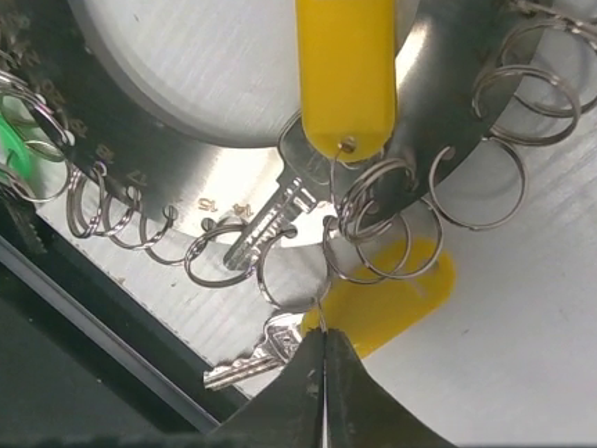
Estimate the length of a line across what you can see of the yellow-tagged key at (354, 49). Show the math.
Real size ≈ 2.1 cm
Endpoints: (300, 50), (394, 49)
Apparent size = √((394 - 300)² + (50 - 49)²) = 94 px
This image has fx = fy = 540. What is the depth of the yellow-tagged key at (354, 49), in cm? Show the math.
Distance from the camera = focal length × real size / apparent size = 540 × 2.1 / 94 = 12.1 cm
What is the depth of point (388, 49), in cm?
11.5
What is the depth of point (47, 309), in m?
0.186
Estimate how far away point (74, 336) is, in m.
0.188
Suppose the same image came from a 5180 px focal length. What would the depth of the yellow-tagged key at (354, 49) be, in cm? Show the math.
Distance from the camera = focal length × real size / apparent size = 5180 × 2.1 / 94 = 115.7 cm
